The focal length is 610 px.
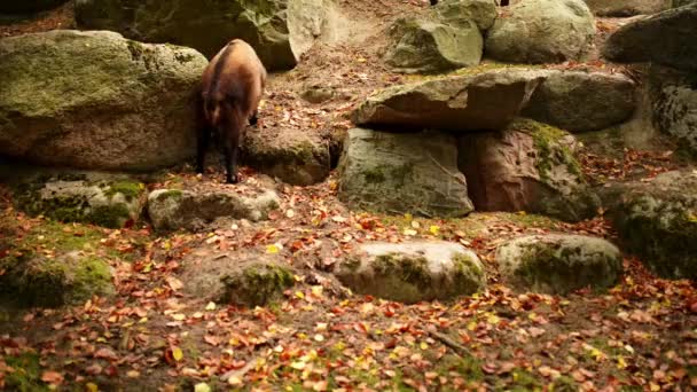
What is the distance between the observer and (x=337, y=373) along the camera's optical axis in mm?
5555

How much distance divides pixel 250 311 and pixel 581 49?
29.5 ft

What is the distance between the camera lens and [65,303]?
6.20m

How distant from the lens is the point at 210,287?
21.1ft

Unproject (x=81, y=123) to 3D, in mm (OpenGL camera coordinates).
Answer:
(-3612, 986, -8227)

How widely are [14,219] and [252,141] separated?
10.8 feet

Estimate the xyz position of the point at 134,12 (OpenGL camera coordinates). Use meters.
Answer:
(-3.79, 3.26, -10.75)

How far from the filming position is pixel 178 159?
29.1ft

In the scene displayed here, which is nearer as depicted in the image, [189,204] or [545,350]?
[545,350]

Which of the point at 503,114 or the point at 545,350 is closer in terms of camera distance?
the point at 545,350

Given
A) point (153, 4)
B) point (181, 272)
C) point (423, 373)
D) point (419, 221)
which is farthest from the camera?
point (153, 4)

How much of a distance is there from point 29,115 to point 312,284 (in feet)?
14.4

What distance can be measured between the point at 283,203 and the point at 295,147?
1103 mm

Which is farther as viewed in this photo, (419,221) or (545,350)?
(419,221)

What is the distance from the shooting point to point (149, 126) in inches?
340

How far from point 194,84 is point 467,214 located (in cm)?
438

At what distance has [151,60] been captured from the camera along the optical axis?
28.0ft

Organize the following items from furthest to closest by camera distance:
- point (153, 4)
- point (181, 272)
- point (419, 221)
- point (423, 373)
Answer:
point (153, 4)
point (419, 221)
point (181, 272)
point (423, 373)

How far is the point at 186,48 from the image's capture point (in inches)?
355

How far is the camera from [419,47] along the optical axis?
11.8 m

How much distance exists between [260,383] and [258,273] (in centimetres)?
146

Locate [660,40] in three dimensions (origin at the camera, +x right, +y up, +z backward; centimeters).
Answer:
(552, 274, -1073)

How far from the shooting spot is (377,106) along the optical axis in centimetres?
862
